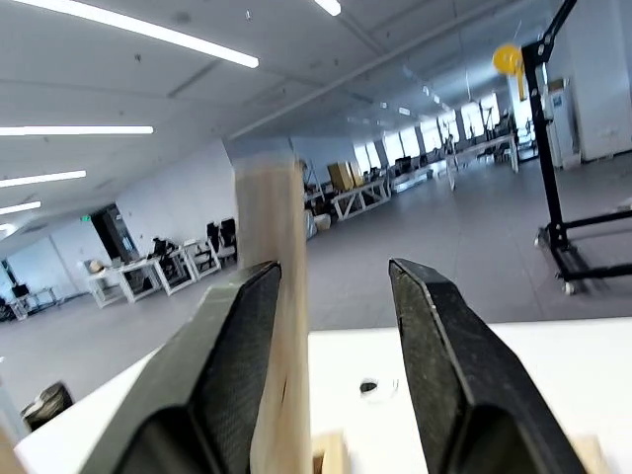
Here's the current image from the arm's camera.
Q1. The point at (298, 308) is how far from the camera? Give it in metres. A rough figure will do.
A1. It's roughly 0.11 metres from the lens.

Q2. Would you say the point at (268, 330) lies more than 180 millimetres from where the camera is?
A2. No.

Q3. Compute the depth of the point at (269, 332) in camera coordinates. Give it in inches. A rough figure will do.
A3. Its depth is about 3 inches.

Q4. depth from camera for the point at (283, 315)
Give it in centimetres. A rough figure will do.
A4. Around 11 centimetres.

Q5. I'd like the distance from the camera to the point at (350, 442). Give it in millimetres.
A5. Roughly 331 millimetres from the viewpoint.

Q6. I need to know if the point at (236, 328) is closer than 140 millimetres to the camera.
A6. Yes.

